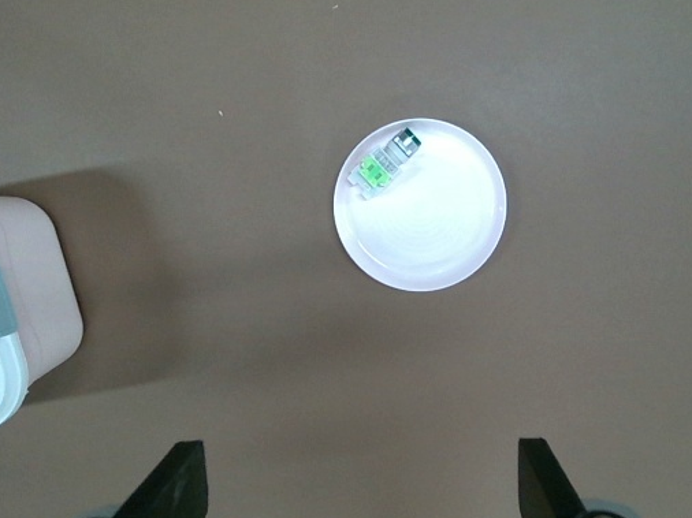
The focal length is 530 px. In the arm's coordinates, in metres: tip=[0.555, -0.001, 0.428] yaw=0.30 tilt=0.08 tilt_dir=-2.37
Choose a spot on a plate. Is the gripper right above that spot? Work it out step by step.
Plate: at (423, 235)
Spot straight below the gripper: (410, 250)
Gap right in the picture ≈ 0.014 m
Gap up in the picture ≈ 0.015 m
Picture right, in the arm's axes = (cos(yaw), sin(yaw)) = (cos(0.30), sin(0.30)) = (0.955, 0.296)
Picture up, in the arm's axes = (-sin(yaw), cos(yaw)) = (-0.296, 0.955)
Move = gap right × picture right + gap up × picture up = 0.014 × (0.955, 0.296) + 0.015 × (-0.296, 0.955) = (0.009, 0.018) m
Goal = tip + move = (0.555, -0.001) + (0.009, 0.018) = (0.564, 0.017) m
Length of the move = √(0.009² + 0.018²) = 0.02012 m
Lined up (within 0.02 m)? 0.02012 ≥ 0.02, so no
